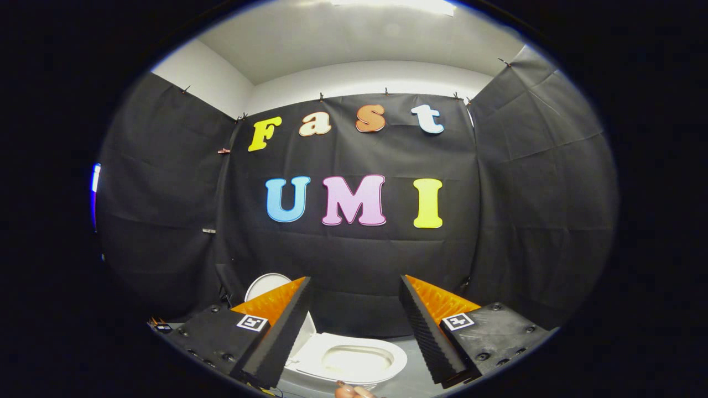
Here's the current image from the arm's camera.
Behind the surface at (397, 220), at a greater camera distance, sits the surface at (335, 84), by 13.0 in.
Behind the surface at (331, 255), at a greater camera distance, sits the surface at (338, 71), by 13.0 in.
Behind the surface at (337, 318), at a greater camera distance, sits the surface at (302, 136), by 10.4 in.
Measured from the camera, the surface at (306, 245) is 39.4 in away.
